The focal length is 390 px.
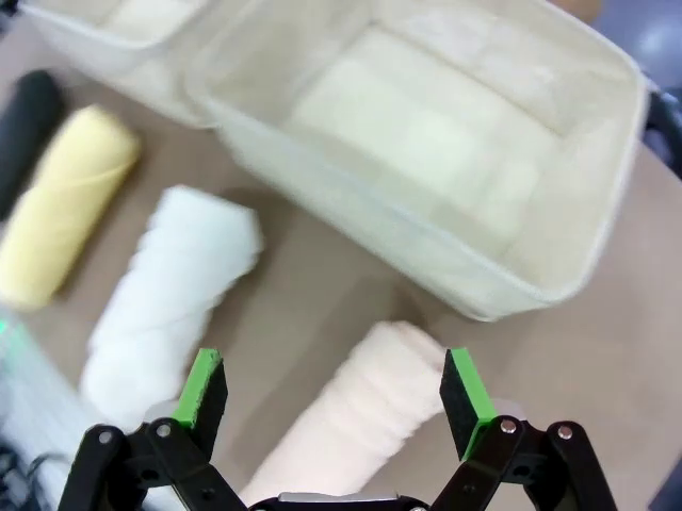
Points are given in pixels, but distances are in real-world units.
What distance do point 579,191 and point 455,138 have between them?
0.445ft

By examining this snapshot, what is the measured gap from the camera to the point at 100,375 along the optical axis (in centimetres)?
25.7

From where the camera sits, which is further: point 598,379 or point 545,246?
point 598,379

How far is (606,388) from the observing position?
0.984ft

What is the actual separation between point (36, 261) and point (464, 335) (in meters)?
0.41

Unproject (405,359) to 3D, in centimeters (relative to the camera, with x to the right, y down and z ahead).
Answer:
(4.3, 6.6, 26.1)

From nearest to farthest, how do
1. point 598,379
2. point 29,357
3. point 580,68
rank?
point 580,68 → point 598,379 → point 29,357

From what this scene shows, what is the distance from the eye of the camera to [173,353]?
0.884ft

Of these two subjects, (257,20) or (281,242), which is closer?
(257,20)

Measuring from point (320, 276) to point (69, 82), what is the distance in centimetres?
43.3

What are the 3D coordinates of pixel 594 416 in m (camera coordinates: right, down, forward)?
(0.243, 0.148, 0.297)

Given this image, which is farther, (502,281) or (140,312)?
(140,312)

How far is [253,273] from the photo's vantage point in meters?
0.34

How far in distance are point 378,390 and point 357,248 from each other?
127mm

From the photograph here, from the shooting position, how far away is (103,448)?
0.08 m

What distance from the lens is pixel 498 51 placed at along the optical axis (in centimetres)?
28.7

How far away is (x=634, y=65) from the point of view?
20.6 cm

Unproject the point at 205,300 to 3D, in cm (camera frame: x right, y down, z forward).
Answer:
(-10.4, 2.8, 27.8)

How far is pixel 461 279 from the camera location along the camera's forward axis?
0.764 feet

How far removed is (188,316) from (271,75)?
0.692ft

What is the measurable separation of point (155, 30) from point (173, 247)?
12.55 inches

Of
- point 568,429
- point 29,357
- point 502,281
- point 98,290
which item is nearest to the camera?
point 568,429

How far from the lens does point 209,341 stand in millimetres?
330
